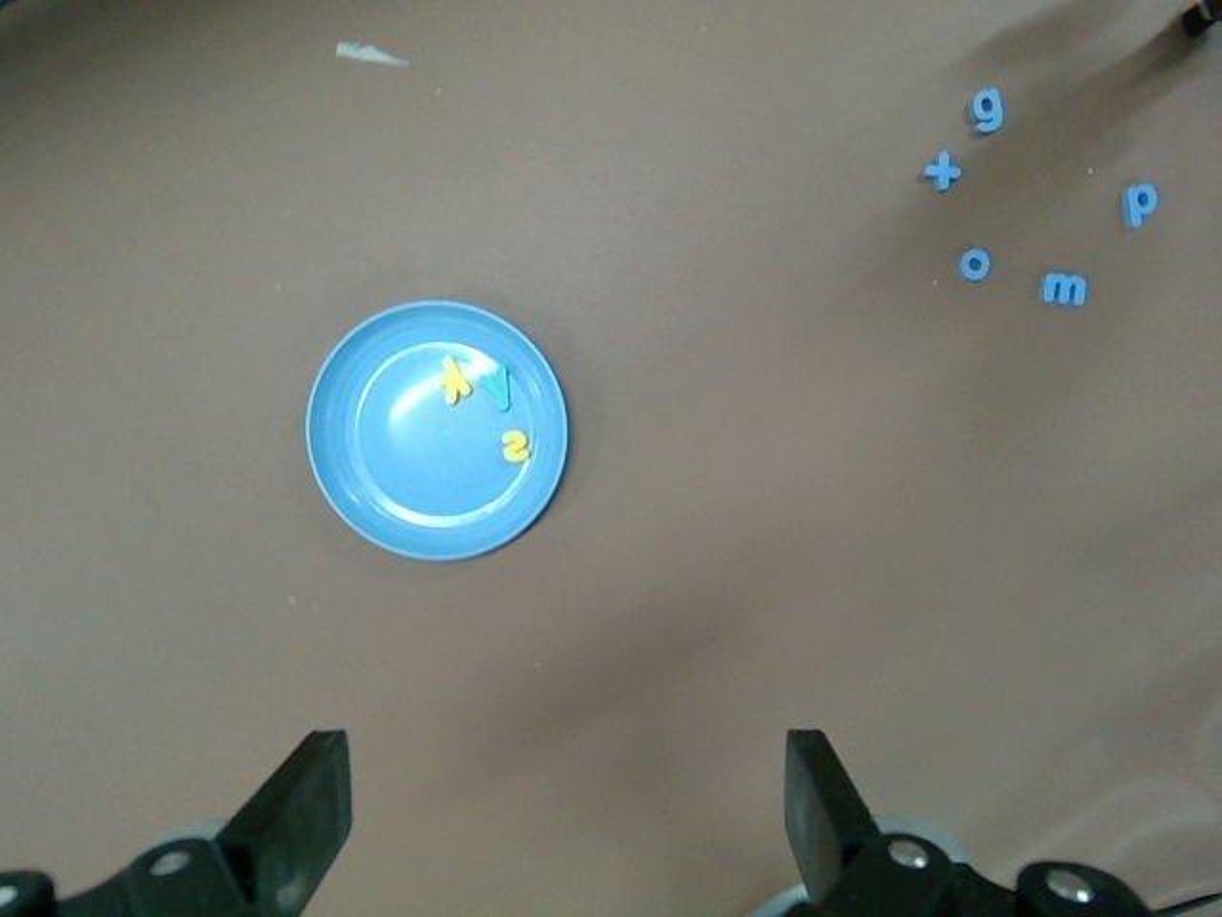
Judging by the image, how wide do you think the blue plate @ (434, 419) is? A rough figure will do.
8 in

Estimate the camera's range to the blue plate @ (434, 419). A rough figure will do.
23 in

